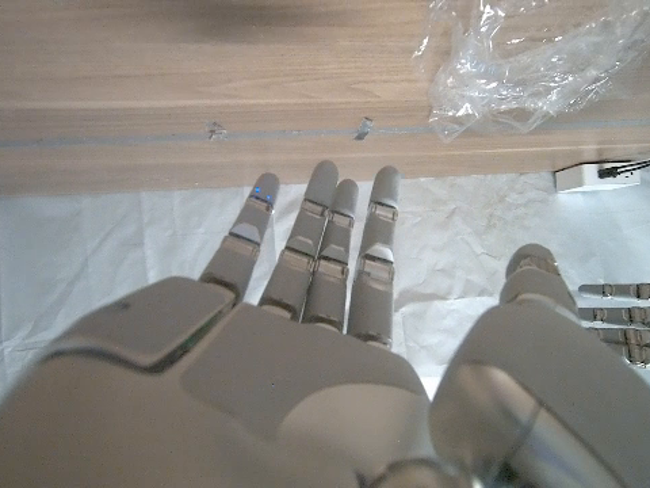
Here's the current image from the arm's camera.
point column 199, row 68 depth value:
23.8 cm.
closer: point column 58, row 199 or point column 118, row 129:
Point column 118, row 129.
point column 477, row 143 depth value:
43.9 cm.
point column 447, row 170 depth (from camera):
58.6 cm.
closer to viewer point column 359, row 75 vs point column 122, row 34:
Point column 122, row 34.
